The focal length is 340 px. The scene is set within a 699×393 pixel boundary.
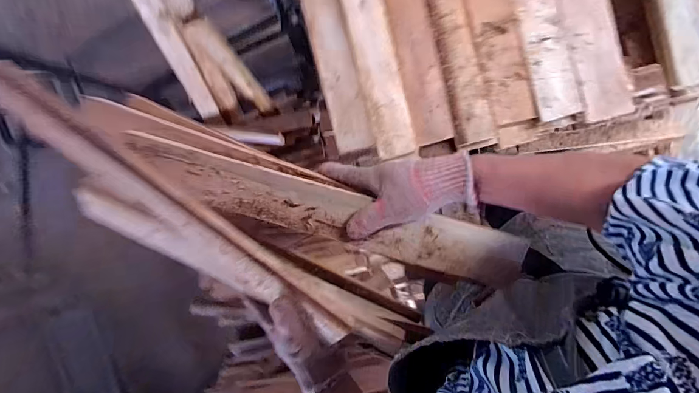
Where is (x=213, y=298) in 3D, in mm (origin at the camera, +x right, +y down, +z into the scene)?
(-472, 352, 1185)

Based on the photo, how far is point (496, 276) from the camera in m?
0.385

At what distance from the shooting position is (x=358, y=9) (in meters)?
0.539

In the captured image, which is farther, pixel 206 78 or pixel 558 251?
pixel 206 78

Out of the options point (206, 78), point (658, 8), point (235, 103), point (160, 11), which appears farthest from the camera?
point (235, 103)

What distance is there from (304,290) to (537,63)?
18.24 inches

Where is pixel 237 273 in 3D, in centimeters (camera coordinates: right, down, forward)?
(-13.9, 9.5, 42.5)

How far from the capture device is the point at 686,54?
48.6 centimetres

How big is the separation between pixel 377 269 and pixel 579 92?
2.705 feet

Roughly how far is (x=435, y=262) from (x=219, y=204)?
0.864ft

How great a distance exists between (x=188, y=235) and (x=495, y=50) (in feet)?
1.653

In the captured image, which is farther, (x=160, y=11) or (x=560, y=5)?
(x=160, y=11)

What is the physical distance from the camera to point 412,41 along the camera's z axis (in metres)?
0.532

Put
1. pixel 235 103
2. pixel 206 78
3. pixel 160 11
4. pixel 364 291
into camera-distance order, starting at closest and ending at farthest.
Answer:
pixel 364 291 → pixel 160 11 → pixel 206 78 → pixel 235 103

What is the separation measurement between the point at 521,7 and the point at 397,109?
0.231m

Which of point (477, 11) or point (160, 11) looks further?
point (160, 11)

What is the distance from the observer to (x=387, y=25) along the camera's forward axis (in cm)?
53.4

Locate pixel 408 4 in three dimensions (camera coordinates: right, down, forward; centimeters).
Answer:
(9.1, -29.6, 52.9)

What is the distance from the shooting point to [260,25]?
232.8cm

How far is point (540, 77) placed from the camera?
50.6 cm

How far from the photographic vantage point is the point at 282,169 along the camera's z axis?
412 mm

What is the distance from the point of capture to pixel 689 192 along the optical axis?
25.5 centimetres

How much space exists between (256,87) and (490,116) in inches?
30.85
